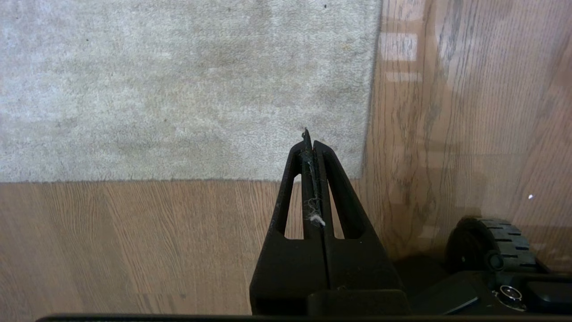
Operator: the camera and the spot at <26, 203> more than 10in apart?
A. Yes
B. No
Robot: A
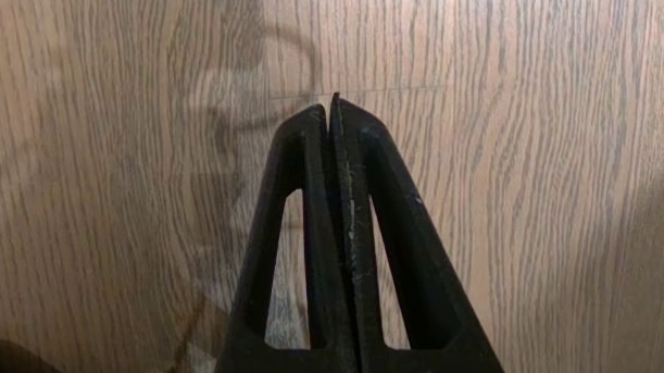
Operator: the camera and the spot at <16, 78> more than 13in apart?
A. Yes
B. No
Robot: A
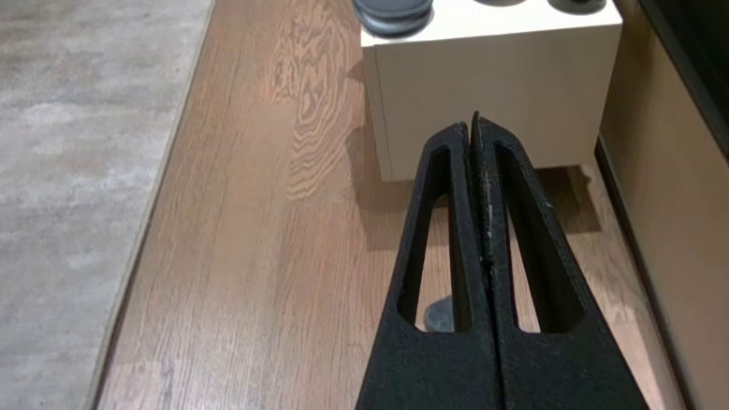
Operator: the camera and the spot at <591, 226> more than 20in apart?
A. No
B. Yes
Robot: B
